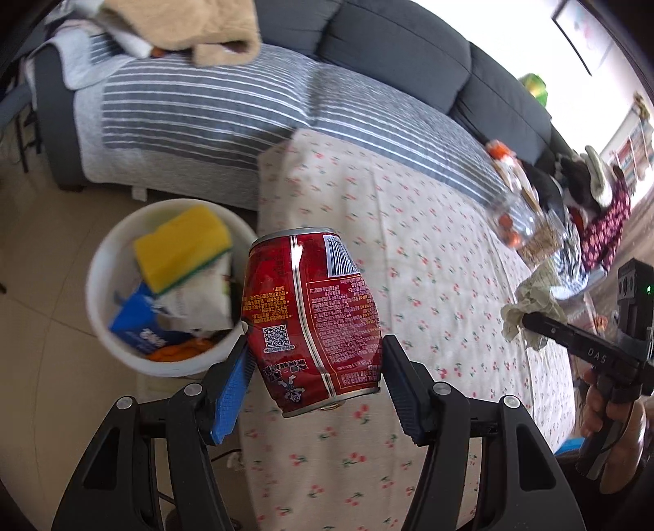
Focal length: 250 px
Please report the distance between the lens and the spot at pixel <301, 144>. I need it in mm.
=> Roughly 349 millimetres.
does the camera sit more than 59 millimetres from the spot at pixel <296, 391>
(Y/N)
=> Y.
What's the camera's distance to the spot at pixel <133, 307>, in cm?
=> Roughly 18.2 centimetres.
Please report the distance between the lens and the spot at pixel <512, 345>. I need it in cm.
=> Roughly 30.5 centimetres.
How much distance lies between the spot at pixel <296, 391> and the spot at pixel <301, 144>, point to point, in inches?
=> Roughly 14.1 inches.
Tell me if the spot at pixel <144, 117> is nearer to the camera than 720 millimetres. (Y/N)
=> Y.
